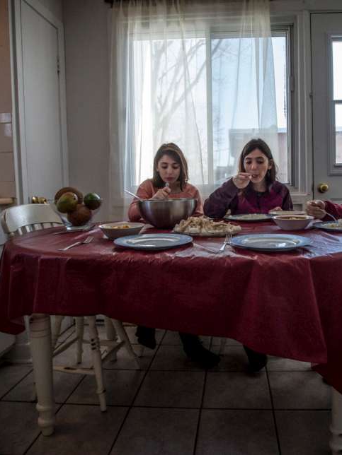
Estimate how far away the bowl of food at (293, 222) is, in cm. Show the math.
Opposite edges: (273, 220), (314, 220)
Physical size ≈ 15.3 cm
Size in pixels = 314 − 273 = 41 px
Focal length ≈ 370 px
Distance from the camera = focal length × physical size / size in pixels = 370 × 15.3 / 41 = 138.1 cm
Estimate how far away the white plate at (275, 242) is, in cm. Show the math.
Opposite edges: (229, 242), (310, 242)
Physical size ≈ 24.1 cm
Size in pixels = 310 − 229 = 81 px
Distance from the camera = focal length × physical size / size in pixels = 370 × 24.1 / 81 = 110.1 cm
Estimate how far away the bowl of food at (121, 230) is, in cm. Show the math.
Opposite edges: (101, 231), (145, 225)
Physical size ≈ 15.7 cm
Size in pixels = √((145 − 101)² + (231 − 225)²) = 44 px
Distance from the camera = focal length × physical size / size in pixels = 370 × 15.7 / 44 = 132.0 cm
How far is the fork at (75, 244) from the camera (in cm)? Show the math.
Opposite edges: (62, 251), (93, 237)
Physical size ≈ 11.1 cm
Size in pixels = √((93 − 62)² + (251 − 237)²) = 34 px
Distance from the camera = focal length × physical size / size in pixels = 370 × 11.1 / 34 = 120.8 cm
